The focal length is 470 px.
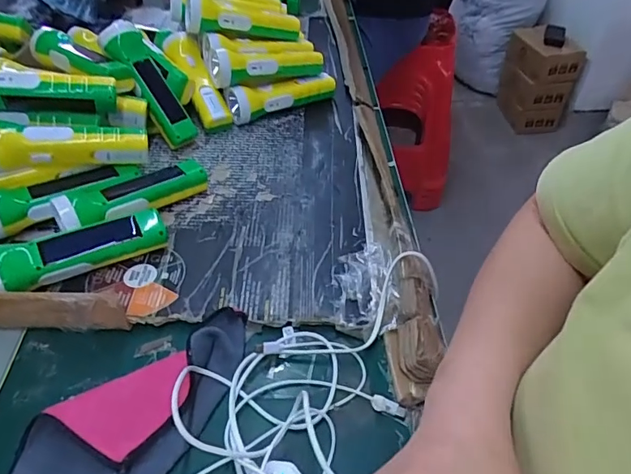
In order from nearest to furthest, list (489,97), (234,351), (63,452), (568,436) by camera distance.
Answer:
(568,436)
(63,452)
(234,351)
(489,97)

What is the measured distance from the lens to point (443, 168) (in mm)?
1632

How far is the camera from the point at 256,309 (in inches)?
18.08

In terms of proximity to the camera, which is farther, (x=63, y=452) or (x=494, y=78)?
(x=494, y=78)

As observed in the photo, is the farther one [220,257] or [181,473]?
[220,257]

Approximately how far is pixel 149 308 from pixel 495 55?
2.210 metres

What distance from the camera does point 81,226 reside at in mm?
482

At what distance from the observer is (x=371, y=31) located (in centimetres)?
117.0

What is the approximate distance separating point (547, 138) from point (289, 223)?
183.5 centimetres

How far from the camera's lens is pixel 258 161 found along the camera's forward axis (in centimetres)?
63.1

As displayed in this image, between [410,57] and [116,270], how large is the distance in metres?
1.078

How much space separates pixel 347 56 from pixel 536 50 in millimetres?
1530

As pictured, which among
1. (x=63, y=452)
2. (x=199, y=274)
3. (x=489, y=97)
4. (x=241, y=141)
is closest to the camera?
(x=63, y=452)

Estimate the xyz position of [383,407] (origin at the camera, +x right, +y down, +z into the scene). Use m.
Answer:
(0.057, 0.144, 0.401)

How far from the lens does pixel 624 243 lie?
255 mm

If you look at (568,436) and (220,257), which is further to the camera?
(220,257)

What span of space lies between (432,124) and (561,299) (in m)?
1.289

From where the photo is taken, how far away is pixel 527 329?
334 mm

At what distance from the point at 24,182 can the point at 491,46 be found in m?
2.086

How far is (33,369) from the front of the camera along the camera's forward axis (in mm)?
421

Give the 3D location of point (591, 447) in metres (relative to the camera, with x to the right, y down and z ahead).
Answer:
(0.130, 0.099, 0.224)

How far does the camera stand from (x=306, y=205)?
0.565m

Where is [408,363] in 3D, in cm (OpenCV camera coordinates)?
(8.0, 10.9, 41.0)
